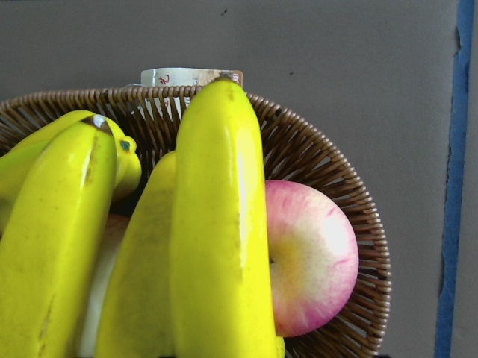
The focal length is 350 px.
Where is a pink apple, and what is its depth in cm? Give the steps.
Location: (312, 242)
Endpoints: (309, 187), (318, 326)
Apparent span = √((318 − 309)² + (326 − 187)²) = 139 px
Physical span ≈ 6.7 cm
Depth = focal length × physical span / apparent span = 350 × 6.7 / 139 = 16.9 cm
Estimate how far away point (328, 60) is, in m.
0.235
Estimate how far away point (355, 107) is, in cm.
23.4
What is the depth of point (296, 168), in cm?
21.8
